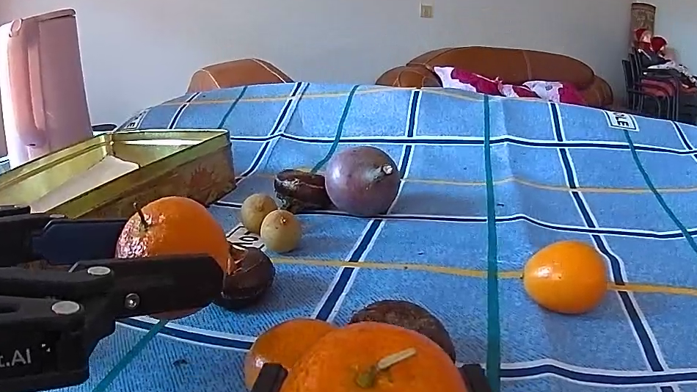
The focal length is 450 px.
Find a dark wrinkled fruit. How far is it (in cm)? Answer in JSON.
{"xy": [409, 311], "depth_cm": 17.3}
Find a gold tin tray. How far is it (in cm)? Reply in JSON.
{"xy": [157, 162], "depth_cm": 29.0}
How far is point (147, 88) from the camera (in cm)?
221.4
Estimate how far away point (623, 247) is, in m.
0.265
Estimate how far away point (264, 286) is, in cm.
21.7
